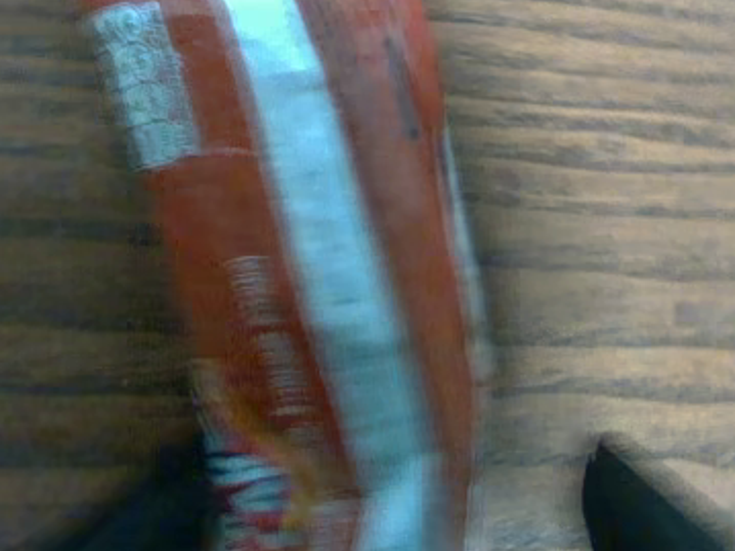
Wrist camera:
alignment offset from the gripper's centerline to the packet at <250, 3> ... 0.6 in left, 2.4 in up
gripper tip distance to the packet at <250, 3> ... 2.6 in
